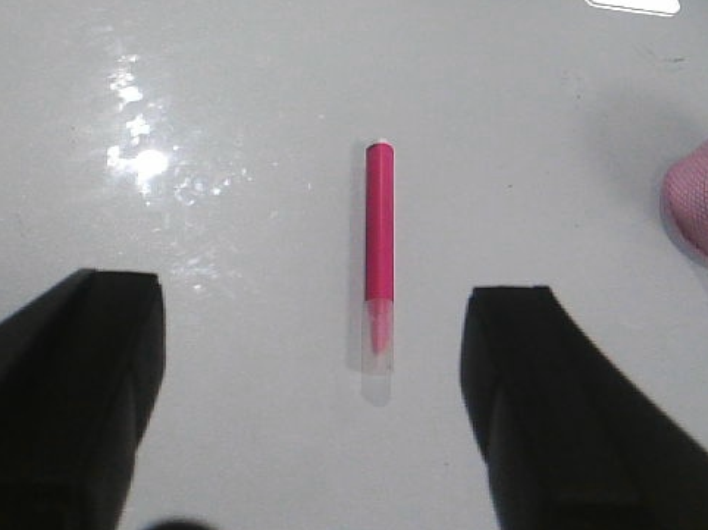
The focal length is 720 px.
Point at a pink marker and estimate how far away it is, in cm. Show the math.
Location: (379, 154)
Edge pixels: (378, 143), (378, 373)
Size in the image = 373 - 143 = 230 px
Real size ≈ 12.6 cm
Depth = focal length · real size / size in the image = 720 · 12.6 / 230 = 39.4 cm
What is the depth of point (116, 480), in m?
0.088
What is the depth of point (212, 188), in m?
0.391
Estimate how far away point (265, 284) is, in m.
0.370
